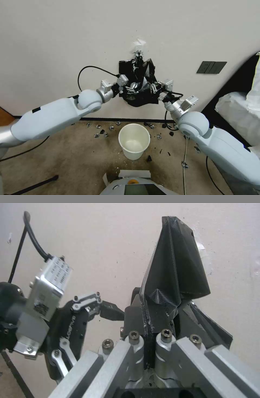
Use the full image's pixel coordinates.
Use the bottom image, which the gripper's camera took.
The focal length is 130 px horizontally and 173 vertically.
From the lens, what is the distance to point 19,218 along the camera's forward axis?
37.06 inches

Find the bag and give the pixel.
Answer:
[176, 265]

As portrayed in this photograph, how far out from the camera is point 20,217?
0.936 meters

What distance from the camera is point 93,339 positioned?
0.563m
